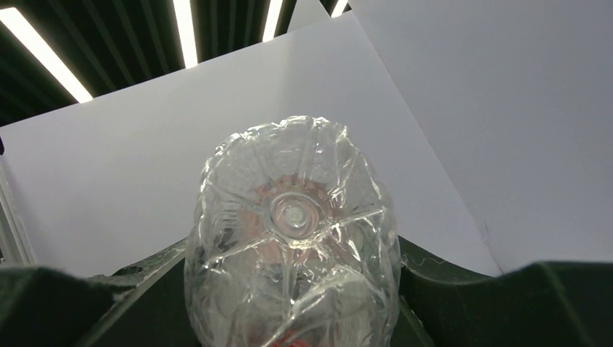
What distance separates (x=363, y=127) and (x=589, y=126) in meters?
0.486

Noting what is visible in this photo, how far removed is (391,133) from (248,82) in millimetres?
430

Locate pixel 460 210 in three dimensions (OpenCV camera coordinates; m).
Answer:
(0.457, 0.110, 0.916)

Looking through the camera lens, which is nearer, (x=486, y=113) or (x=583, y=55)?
(x=583, y=55)

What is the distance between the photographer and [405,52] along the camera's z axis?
0.882 metres

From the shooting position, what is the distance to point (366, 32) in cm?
98.1

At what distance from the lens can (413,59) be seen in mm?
867

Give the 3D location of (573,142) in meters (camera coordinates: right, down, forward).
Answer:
(0.520, -0.058, 0.598)

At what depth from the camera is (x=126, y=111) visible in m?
0.759

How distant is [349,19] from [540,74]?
562 mm

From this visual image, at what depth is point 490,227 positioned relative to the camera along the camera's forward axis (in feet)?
2.868

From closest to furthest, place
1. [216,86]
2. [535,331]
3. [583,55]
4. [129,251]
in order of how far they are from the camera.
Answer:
1. [535,331]
2. [583,55]
3. [129,251]
4. [216,86]

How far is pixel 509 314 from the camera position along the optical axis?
3.1cm

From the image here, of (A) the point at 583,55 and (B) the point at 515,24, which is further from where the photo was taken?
(B) the point at 515,24

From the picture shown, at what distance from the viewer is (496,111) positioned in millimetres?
712

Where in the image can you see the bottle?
(293, 239)

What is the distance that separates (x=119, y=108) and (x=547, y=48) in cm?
91.8

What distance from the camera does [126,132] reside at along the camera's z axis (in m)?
0.749
